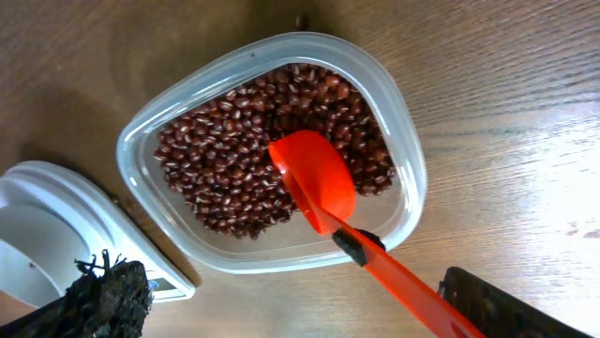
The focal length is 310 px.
how far away is the scale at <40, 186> from the camera in this shot
Use cm. Return JSON. -> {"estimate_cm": 28.2}
What is the lateral distance, with direction, from the gripper tips to the scale? Use cm. Return JSON. Positive means right. -> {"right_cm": -24.2}
how far is the bowl at <291, 248> off the gripper centerline, left or right? Use cm. Return JSON. Use signs: + is right. -> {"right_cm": -0.4}
my fingertips and the red-orange plastic scoop, less than 2.9 centimetres apart? Return JSON. -> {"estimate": false}
Distance of the bowl at <291, 248> from the lens? Use cm. Return JSON. -> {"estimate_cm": 18.5}
